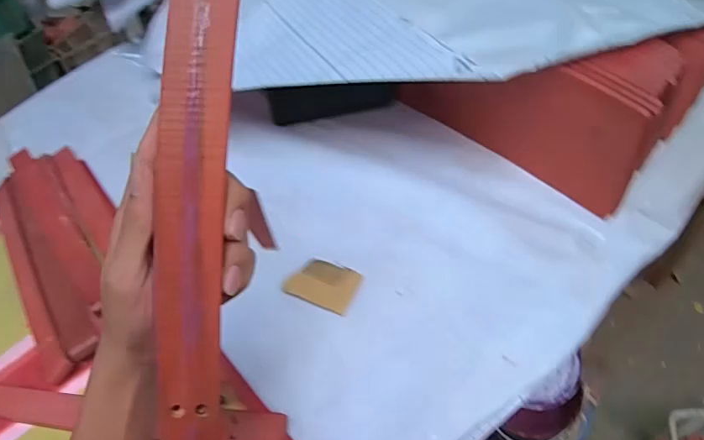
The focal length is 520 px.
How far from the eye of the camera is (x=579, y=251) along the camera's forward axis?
0.54 metres

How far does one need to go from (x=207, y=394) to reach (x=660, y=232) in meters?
0.54

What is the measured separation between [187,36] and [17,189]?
52.8 centimetres

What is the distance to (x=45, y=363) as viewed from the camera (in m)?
0.44

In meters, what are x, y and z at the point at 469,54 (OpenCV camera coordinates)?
(0.116, -0.165, 0.484)

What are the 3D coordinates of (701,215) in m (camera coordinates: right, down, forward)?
(1.166, -0.061, 1.441)

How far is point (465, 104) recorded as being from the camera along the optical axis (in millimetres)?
625

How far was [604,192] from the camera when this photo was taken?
537 millimetres

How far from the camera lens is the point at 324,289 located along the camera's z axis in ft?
1.69

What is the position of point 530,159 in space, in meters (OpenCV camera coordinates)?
(0.212, -0.076, 0.592)

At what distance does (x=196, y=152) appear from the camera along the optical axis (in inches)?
9.71

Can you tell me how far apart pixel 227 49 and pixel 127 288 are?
0.13 m

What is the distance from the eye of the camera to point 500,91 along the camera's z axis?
56.7cm

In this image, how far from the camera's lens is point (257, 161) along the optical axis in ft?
2.17

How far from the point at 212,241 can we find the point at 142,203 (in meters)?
0.04

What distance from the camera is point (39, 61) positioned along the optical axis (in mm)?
1759

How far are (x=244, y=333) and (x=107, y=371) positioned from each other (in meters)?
0.22
